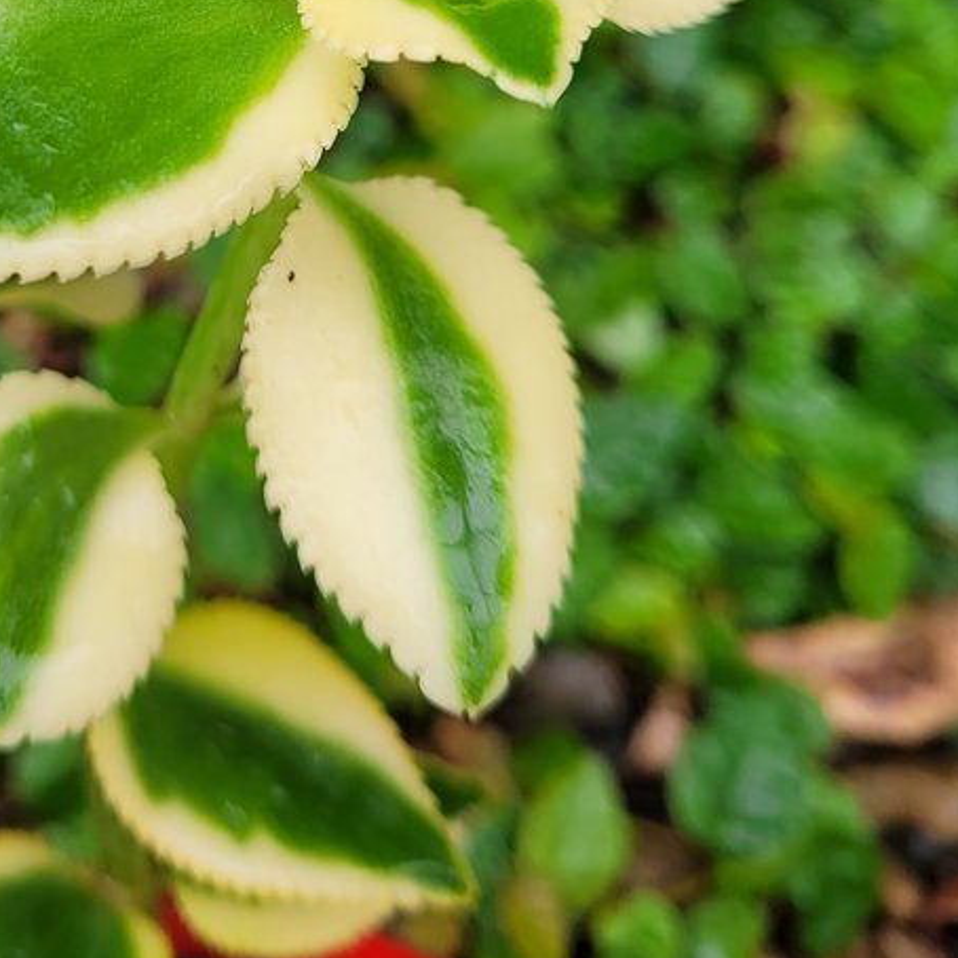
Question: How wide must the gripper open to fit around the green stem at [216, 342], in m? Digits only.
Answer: 0.005

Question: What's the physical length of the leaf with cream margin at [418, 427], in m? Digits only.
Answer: 0.047

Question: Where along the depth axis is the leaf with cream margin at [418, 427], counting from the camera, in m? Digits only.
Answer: 0.209

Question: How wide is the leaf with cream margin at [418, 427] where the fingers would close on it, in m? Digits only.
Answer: 0.029

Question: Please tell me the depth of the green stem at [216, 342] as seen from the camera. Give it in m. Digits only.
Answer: 0.234

